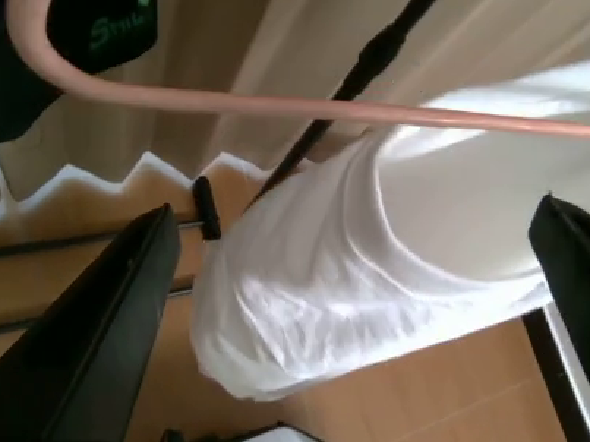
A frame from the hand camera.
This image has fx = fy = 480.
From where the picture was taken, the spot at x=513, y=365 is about 1.45 m away.
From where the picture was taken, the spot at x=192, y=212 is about 1.25 m away.
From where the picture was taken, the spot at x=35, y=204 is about 1.12 m away.
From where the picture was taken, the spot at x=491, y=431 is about 1.34 m away.
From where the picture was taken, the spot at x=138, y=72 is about 0.85 m away.
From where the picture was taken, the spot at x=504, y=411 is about 1.38 m away.
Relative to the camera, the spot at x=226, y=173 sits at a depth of 1.31 m.
